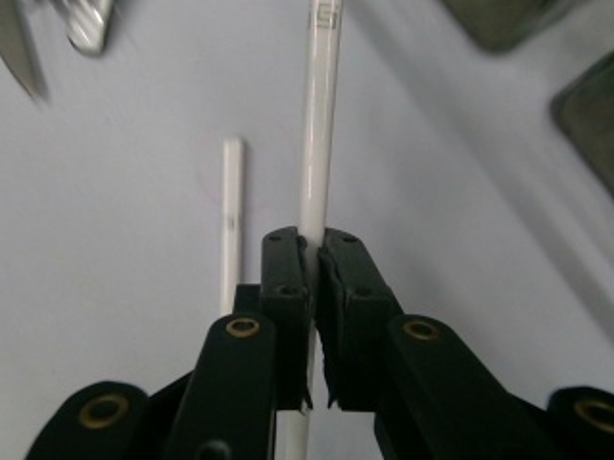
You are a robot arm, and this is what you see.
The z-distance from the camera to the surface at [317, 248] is 100mm.
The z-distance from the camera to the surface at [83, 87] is 166mm.
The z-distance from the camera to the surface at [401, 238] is 157mm.
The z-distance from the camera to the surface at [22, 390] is 150mm.
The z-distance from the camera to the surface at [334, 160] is 162mm.
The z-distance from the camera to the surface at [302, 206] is 100mm.
